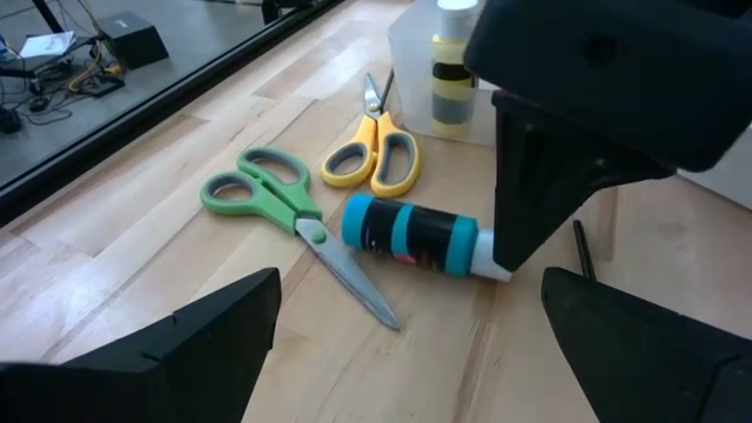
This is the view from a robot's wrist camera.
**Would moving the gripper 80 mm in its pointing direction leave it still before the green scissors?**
Yep

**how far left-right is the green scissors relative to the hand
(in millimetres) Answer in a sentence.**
To be in line with the green scissors, the fingertips should slide 82 mm left.

